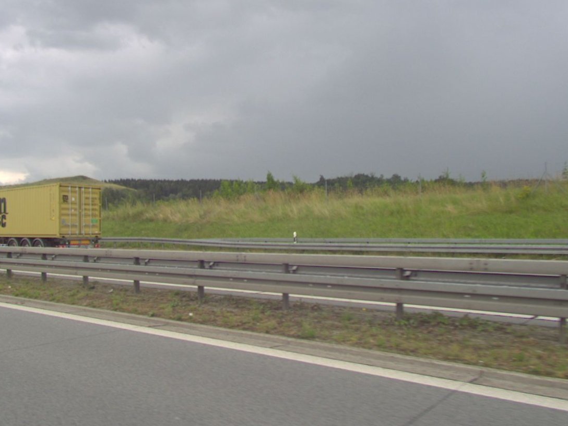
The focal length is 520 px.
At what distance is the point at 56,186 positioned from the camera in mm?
24175

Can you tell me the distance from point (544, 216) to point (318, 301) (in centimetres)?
1732

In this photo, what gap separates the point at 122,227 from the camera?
24.5m

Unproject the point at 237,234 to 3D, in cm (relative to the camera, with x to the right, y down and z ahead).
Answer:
(-291, 129, 3209)

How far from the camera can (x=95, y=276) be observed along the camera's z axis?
448 inches

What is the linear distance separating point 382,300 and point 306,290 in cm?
126

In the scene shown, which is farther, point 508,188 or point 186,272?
point 508,188

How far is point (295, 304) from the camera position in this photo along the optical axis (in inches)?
353

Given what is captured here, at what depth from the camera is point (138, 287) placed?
11.7 metres

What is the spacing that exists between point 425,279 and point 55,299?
7917mm

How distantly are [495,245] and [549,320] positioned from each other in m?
14.5

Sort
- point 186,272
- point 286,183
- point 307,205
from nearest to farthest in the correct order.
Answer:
point 186,272
point 307,205
point 286,183

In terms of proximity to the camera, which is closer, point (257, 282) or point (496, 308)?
point (496, 308)

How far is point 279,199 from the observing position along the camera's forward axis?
33541mm

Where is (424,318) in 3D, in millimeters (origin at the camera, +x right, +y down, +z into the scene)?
(1971, 1454, 7611)

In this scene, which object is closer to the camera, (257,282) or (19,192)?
(257,282)

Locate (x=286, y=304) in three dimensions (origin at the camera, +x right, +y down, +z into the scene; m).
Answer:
(0.04, 1.55, 9.14)

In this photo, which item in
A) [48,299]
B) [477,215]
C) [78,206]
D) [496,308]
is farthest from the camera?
[477,215]

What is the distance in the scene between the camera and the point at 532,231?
22476 mm

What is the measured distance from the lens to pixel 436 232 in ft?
81.7

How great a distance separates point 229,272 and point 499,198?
1986cm

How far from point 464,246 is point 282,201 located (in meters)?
13.8

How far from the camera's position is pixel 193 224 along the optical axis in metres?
35.1
